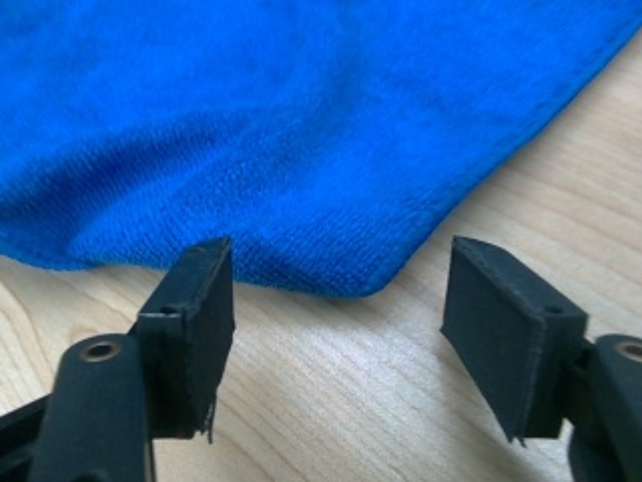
- From where the camera stands, is the point at (604, 328) or the point at (165, 209) closer?
= point at (604, 328)
- From where the camera stands, is the point at (358, 217) or the point at (9, 45) closer?
= point at (358, 217)
- From where the camera stands, is the point at (542, 456) or the point at (578, 209) closer?
= point at (542, 456)
- If you measured straight from the point at (578, 209) to the point at (9, 45) with a ruler, what would you get (cm)? No need to be exact.
= 26
- Where along the depth axis is the point at (125, 37), counting from the camera (cm)? No need to be exact.
= 19
